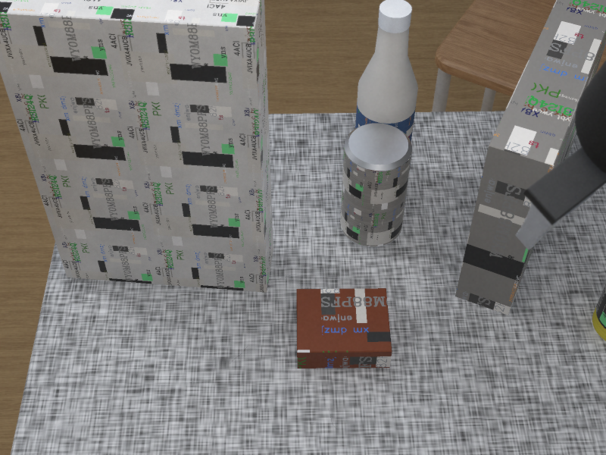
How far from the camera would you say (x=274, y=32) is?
2564mm

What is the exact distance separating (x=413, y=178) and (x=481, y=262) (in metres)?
0.189

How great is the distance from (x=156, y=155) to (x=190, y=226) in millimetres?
92

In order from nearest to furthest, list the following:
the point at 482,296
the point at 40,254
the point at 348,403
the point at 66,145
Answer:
the point at 66,145, the point at 348,403, the point at 482,296, the point at 40,254

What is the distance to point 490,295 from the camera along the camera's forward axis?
86.6 cm

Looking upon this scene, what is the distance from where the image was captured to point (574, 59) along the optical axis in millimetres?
805

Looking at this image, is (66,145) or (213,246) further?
(213,246)

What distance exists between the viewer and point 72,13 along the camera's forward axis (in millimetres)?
659

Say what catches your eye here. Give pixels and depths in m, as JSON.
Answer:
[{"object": "box", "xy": [529, 149], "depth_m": 0.729}]

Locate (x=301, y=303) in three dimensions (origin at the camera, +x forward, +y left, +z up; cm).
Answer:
(85.0, 0.1, -7.3)

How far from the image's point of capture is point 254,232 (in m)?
0.824

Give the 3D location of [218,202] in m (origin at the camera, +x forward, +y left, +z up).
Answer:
(0.796, 0.076, 0.023)

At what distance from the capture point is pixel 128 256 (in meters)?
0.869

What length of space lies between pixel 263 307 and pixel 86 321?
173 millimetres

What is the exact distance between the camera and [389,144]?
0.859 m

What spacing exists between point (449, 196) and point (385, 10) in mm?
248

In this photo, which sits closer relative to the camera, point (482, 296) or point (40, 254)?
point (482, 296)

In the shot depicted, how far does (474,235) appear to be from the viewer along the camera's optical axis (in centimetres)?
81.6
